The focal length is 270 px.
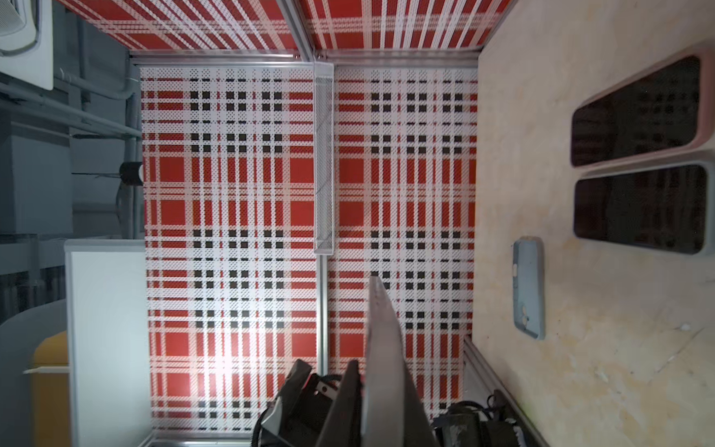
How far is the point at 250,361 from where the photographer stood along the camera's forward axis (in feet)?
2.716

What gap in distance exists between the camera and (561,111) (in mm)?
378

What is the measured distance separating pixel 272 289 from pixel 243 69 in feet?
1.946

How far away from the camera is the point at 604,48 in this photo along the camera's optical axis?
12.06 inches

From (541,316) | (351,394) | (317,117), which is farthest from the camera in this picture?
(317,117)

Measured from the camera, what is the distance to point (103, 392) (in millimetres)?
892

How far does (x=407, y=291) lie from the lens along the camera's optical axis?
0.794 meters

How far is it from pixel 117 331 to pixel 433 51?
3.982 ft

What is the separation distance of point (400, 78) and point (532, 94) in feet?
1.325

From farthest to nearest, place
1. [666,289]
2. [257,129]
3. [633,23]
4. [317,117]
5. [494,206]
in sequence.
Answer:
1. [257,129]
2. [317,117]
3. [494,206]
4. [633,23]
5. [666,289]

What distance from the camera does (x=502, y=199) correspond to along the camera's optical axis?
1.829 feet

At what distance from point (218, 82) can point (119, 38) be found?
0.236 m

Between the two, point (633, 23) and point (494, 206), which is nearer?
point (633, 23)

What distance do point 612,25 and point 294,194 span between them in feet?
2.296

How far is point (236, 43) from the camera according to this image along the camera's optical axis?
2.411 ft

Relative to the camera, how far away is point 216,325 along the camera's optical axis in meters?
0.828

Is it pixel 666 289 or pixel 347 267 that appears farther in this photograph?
pixel 347 267

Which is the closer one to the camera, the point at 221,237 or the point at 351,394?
the point at 351,394

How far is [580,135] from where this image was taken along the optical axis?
0.331 metres

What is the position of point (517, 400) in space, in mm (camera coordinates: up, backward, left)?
(-309, -498, -300)

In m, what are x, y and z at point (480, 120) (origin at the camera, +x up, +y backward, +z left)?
(0.242, -0.674, -0.311)

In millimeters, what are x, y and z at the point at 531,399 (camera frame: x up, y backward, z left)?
(-280, -452, -296)

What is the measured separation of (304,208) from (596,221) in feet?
2.144
